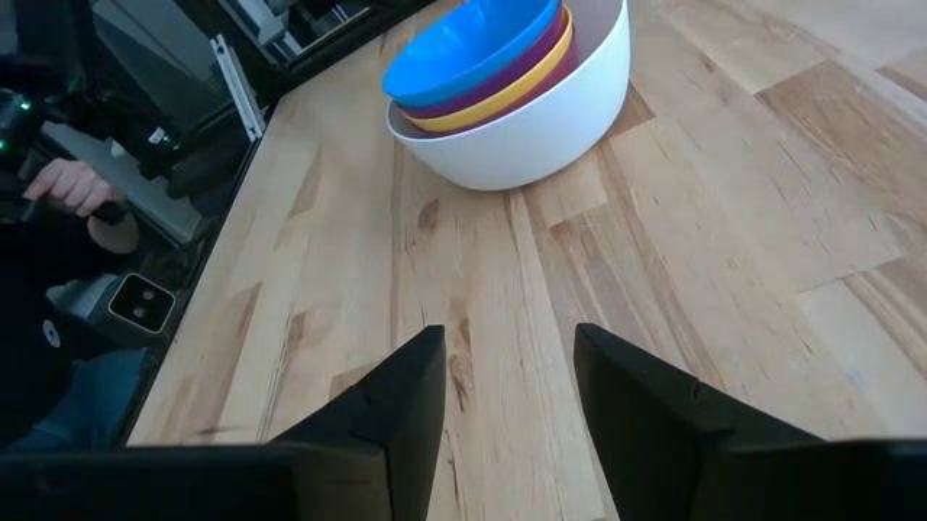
Would the tool's pointing direction hit within 50 mm of the purple bowl at (545, 42)? Reply YES or NO.
NO

Would the tool's pointing direction hit within 46 mm of the white bowl at (510, 152)? Reply YES or NO.
YES

Would the tool's pointing direction hit within 20 mm of the yellow bowl at (471, 115)? Reply YES or NO.
NO

Would the tool's pointing direction hit within 40 mm of the blue bowl at (487, 31)? Reply YES or NO.
NO

Tell me how much farther the gripper must advance to line up with the white bowl at (510, 152).
approximately 154 mm

Does the TCP fall short of the yellow bowl at (471, 115) after 300 mm along its heading? Reply YES or NO.
NO

What's the approach-axis offset to the blue bowl at (487, 31) from the fingertips?
approximately 258 mm

How far into the scene is the purple bowl at (545, 42), counting from the camera?
approximately 237 mm

